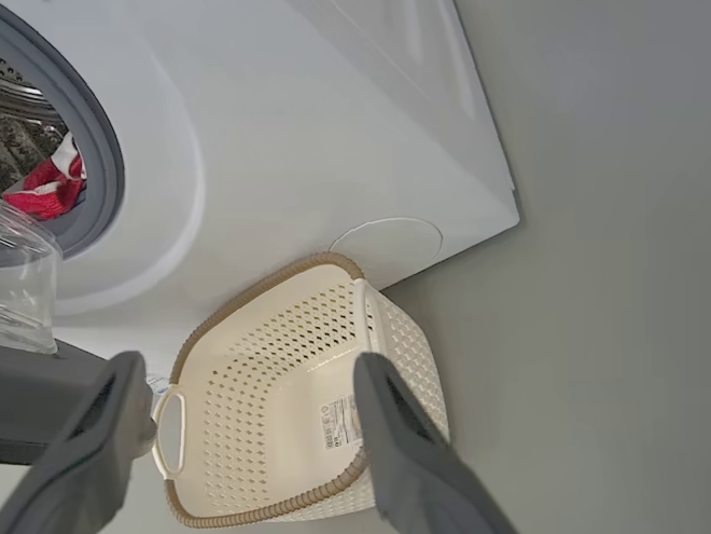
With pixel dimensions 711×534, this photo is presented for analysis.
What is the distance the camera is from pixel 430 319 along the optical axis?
21.72 inches

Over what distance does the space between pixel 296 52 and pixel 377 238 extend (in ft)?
0.67

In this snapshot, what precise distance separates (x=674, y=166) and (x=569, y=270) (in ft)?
0.35

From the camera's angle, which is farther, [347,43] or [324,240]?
[324,240]

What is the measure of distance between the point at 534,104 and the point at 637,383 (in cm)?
28.9

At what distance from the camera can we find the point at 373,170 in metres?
0.42

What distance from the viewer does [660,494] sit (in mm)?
379

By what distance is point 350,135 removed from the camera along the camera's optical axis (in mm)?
384

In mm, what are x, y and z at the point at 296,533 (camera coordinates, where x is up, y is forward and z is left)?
(-277, 545, 59)

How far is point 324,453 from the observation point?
0.55m

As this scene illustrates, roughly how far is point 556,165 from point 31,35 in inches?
17.61

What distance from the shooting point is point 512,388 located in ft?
1.55

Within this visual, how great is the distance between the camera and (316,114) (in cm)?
36.4

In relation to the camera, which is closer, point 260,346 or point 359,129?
point 359,129

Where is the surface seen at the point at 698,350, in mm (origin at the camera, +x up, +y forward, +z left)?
(-55, 403, -223)

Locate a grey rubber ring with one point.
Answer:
[94,142]

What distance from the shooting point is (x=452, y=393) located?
0.50 m
